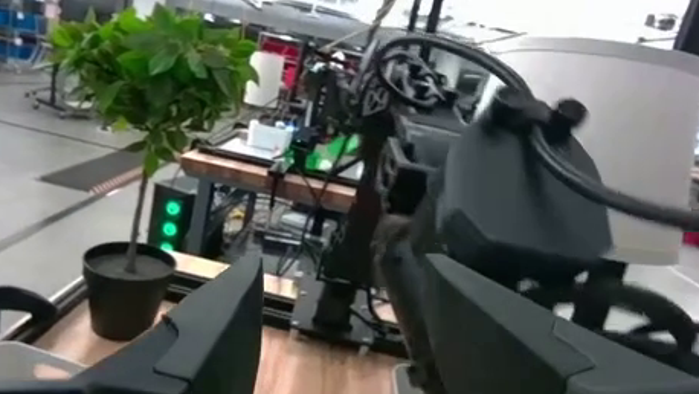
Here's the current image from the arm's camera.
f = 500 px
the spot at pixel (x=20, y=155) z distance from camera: 415.0 cm.
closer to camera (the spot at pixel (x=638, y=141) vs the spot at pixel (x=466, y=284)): The spot at pixel (x=466, y=284).
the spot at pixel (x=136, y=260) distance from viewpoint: 67.1 cm.
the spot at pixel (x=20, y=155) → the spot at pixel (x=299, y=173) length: 352.5 cm.
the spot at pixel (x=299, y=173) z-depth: 196.2 cm.
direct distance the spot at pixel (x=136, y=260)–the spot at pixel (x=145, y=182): 12.4 cm.
